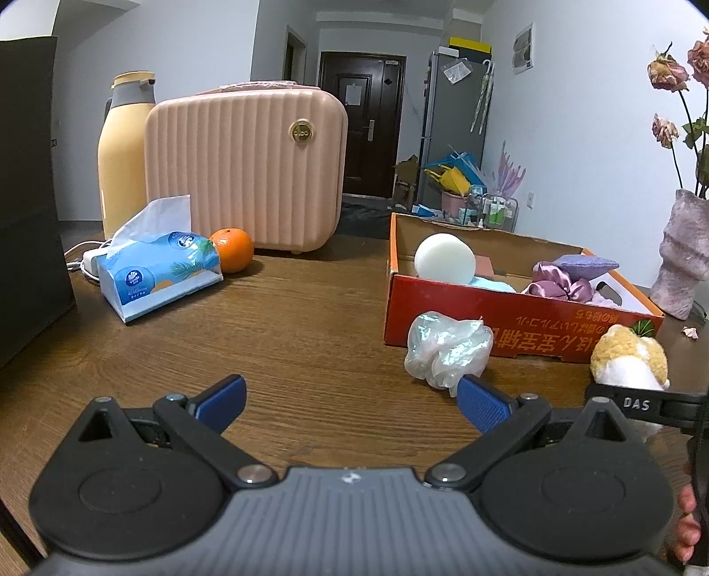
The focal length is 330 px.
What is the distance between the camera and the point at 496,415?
103 millimetres

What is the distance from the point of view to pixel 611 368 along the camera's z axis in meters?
0.220

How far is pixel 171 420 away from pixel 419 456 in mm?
167

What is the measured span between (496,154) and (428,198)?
0.813 metres

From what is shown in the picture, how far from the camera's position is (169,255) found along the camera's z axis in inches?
12.58

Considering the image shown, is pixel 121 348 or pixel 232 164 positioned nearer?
pixel 121 348

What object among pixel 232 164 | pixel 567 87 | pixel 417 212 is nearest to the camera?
pixel 232 164

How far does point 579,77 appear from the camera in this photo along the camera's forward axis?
100.1 centimetres

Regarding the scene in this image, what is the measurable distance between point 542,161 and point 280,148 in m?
1.680

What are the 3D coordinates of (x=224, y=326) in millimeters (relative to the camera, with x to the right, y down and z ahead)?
(-125, 30, 308)

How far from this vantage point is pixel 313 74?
376.2 cm

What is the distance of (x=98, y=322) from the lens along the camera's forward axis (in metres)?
0.283

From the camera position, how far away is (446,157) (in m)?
2.572

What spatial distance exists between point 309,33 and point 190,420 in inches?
181.77

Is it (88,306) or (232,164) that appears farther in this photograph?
(232,164)

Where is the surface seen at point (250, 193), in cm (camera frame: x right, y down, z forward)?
(-14.1, -14.1, 42.5)

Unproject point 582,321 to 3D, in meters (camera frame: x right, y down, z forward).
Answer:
(0.221, 0.024, 0.264)

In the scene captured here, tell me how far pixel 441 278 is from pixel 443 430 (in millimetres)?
158

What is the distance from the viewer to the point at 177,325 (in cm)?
29.9

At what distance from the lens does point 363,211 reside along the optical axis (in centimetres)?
126.2

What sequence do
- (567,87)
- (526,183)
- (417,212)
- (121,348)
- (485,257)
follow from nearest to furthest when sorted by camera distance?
1. (121,348)
2. (485,257)
3. (567,87)
4. (526,183)
5. (417,212)

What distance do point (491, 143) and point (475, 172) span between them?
548 mm

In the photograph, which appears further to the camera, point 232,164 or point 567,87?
point 567,87
